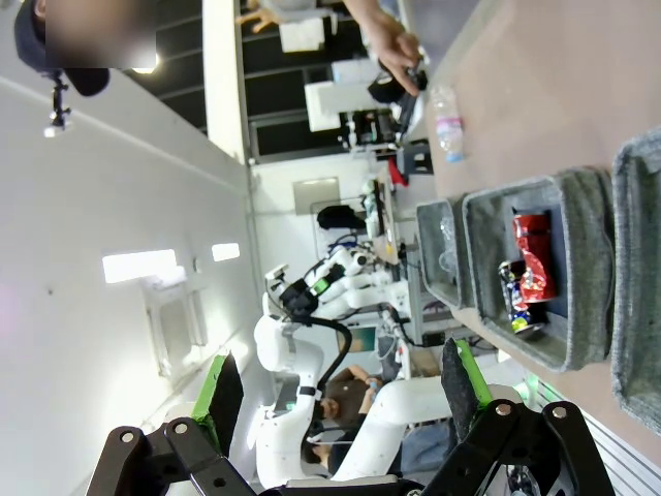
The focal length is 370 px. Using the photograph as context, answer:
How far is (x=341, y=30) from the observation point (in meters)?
5.162

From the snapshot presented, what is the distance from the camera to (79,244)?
73.64 inches

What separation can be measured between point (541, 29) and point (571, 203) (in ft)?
0.830

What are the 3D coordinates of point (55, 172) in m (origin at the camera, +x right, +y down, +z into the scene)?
(-1.529, -0.477, 1.690)

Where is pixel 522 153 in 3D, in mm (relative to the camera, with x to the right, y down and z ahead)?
(302, -162, 523)

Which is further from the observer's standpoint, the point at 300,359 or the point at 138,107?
the point at 138,107

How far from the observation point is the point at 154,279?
8.952 ft

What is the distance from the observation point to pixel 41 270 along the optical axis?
1.523 m

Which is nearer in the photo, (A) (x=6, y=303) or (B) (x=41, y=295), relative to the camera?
(A) (x=6, y=303)

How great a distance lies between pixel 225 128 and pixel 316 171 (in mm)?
1580

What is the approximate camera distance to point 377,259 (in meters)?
2.552

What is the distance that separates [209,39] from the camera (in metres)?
5.233

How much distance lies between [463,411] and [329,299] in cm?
252.1

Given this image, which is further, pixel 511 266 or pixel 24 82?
pixel 24 82

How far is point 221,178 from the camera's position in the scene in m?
4.857

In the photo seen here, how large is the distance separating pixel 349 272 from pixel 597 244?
2214 mm

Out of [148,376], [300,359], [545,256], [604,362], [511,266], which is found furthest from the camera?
[148,376]

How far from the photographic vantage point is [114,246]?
2247 mm

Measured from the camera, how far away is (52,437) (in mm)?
1311

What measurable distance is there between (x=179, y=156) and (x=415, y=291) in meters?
2.720

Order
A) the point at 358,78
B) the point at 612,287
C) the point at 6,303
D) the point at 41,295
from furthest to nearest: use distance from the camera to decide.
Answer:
the point at 358,78 > the point at 41,295 > the point at 6,303 > the point at 612,287

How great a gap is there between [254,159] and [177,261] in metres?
3.142

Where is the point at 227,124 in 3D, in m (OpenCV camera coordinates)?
(-1.549, -2.040, 5.447)
